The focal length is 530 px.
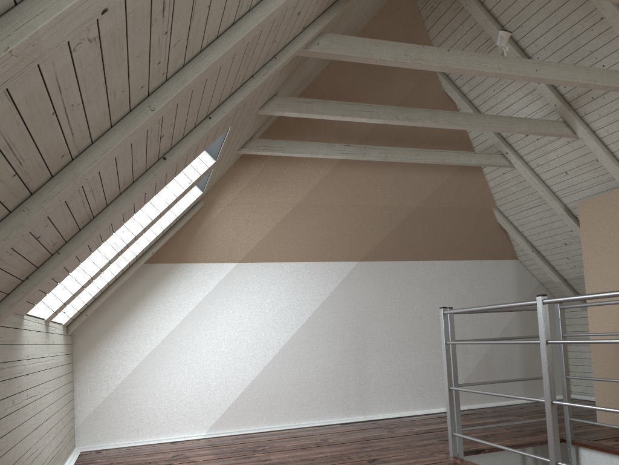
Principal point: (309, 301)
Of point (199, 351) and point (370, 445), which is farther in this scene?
point (199, 351)

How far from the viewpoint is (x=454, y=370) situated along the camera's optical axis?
303cm

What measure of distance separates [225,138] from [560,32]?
197 centimetres

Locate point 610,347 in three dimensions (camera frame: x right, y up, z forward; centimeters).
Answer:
(201, -31, 354)

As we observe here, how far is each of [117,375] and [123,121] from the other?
110 inches

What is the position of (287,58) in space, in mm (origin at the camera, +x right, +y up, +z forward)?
(-87, 952, 2084)

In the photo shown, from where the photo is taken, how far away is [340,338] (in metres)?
4.29

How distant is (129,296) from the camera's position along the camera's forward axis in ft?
12.6

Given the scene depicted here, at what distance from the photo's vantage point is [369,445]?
3.34m

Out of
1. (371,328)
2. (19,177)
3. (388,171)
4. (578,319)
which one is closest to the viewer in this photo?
(19,177)

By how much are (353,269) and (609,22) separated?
7.68ft

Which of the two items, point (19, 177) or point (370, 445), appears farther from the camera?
point (370, 445)

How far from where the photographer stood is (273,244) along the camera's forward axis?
409 cm

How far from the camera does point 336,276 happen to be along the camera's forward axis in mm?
4330

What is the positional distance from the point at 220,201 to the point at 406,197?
57.6 inches

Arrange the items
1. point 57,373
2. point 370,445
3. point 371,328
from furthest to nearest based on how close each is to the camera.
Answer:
point 371,328, point 370,445, point 57,373

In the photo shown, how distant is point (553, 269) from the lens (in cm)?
463

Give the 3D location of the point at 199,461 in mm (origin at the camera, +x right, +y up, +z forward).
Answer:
(-653, -948, 3166)

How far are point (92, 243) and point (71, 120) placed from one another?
1112 millimetres

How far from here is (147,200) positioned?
7.54 feet

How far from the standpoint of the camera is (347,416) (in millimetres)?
4263

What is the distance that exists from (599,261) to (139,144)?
126 inches

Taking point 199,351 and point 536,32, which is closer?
point 536,32
